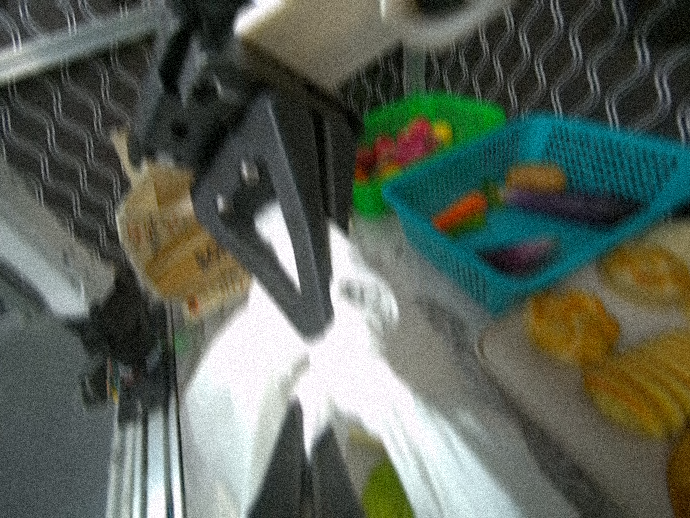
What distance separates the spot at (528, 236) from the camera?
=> 512 millimeters
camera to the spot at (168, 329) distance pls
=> 475 millimeters
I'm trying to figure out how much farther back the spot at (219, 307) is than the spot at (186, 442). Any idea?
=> 145 millimeters
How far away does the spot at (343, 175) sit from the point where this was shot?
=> 121 millimeters
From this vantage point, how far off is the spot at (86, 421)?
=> 378 millimeters
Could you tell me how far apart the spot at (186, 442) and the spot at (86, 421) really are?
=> 173 millimeters
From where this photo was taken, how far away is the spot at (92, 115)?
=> 460 millimeters
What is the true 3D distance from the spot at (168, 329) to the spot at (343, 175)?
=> 495 millimeters
